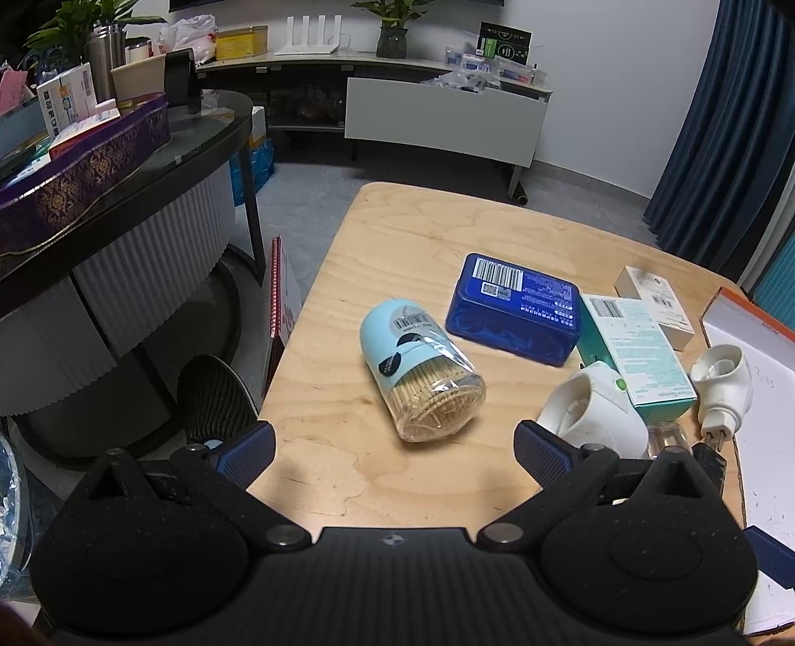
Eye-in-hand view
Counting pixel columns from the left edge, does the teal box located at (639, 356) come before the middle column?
no

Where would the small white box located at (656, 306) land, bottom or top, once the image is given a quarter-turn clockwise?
bottom

